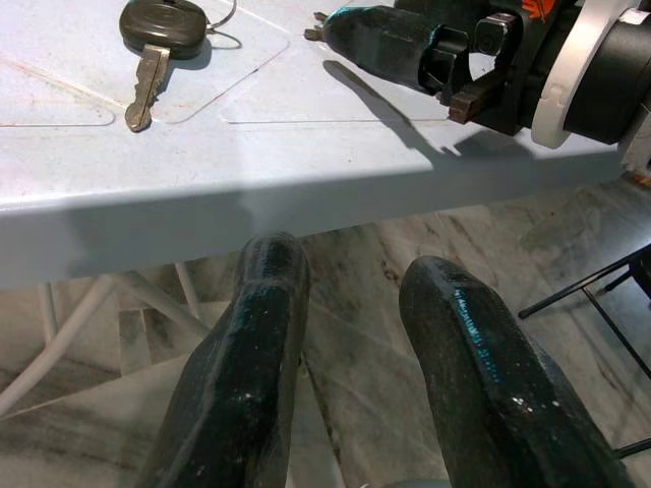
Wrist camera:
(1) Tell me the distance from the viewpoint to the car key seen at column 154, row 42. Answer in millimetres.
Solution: 172 millimetres
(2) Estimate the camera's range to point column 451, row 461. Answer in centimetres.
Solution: 7.0 centimetres
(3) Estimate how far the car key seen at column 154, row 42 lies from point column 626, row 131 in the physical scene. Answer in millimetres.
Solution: 190 millimetres
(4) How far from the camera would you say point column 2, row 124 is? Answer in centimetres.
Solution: 13.8 centimetres
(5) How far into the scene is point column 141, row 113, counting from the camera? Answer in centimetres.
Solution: 16.0 centimetres
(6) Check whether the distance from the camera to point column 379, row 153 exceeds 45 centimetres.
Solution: no
